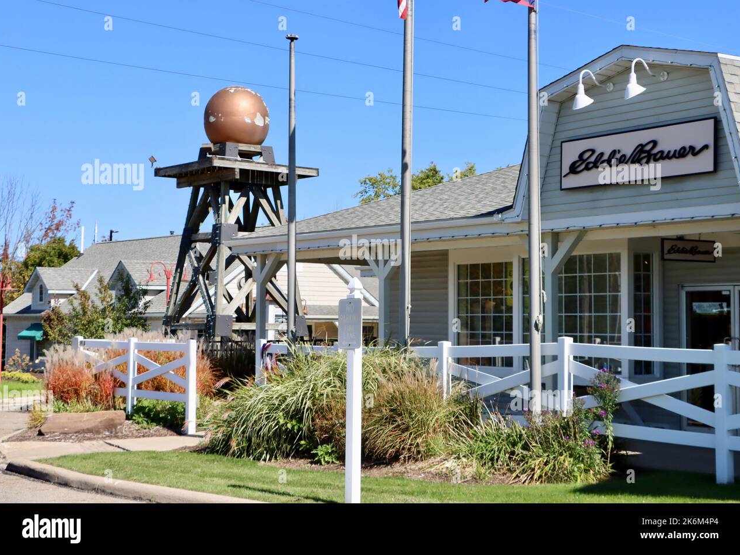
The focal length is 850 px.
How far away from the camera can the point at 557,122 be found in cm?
1317

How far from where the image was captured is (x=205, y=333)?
73.3 ft

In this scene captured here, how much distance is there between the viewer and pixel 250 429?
423 inches

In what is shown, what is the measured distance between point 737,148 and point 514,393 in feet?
13.7

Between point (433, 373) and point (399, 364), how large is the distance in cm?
44

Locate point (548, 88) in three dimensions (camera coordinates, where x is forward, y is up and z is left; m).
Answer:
(12.86, 2.87, -2.71)

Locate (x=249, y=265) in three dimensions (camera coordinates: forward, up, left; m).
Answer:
(23.45, 0.33, 3.33)

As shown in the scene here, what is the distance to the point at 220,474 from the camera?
931 cm

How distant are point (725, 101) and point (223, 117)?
14237mm

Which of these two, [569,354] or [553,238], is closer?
[569,354]

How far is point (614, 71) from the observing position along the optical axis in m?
12.4

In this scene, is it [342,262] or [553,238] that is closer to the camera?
[553,238]

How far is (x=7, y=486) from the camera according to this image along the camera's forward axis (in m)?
9.38

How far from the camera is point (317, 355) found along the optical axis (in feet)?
38.2

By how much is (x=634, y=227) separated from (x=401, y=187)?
3.33 m

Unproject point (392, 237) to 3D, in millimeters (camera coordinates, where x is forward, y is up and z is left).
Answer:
(15765, 751, -421)

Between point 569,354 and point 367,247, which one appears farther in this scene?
point 367,247

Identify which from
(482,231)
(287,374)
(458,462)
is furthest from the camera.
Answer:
(482,231)

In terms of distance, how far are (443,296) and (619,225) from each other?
579 centimetres

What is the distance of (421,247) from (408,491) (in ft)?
25.4

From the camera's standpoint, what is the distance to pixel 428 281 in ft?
58.0

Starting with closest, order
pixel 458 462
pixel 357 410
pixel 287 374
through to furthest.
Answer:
pixel 357 410 < pixel 458 462 < pixel 287 374

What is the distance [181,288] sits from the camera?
132ft
